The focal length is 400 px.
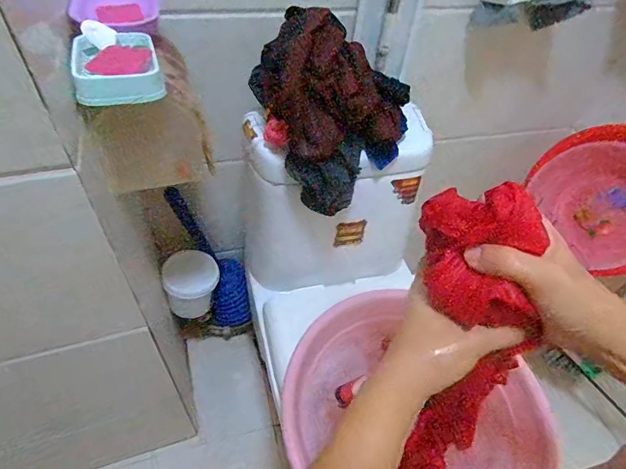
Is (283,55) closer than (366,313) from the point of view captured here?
Yes

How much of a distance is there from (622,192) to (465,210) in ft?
2.697

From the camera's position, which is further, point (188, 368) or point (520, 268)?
point (188, 368)

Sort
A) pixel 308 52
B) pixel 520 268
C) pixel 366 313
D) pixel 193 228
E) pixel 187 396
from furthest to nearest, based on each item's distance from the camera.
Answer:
1. pixel 187 396
2. pixel 193 228
3. pixel 366 313
4. pixel 308 52
5. pixel 520 268

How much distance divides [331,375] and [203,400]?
630 millimetres

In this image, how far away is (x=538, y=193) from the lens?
1.048m

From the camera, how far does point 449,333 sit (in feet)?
1.190

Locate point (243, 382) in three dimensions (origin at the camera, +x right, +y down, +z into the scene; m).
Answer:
(-0.210, 0.448, 1.211)

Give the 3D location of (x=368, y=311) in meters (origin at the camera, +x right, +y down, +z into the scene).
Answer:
(0.096, 0.134, 0.693)

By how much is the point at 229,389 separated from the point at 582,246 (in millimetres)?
1032

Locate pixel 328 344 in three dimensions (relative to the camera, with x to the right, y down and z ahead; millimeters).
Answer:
(25, 177, 646)

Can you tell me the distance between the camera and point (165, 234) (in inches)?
35.48

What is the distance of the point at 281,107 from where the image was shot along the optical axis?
0.610 meters

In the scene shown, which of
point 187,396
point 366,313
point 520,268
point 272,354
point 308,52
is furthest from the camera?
point 187,396

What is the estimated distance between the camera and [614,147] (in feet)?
2.915

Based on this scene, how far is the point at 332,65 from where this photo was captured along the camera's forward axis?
0.594m

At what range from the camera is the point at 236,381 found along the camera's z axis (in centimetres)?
119.5

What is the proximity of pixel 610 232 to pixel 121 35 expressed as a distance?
1.087m

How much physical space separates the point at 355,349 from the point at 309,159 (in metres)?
0.322

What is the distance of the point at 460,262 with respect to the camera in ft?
1.112

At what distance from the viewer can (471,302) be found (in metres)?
0.340

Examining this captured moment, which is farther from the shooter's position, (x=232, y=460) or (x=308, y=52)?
(x=232, y=460)

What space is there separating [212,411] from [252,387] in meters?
0.146
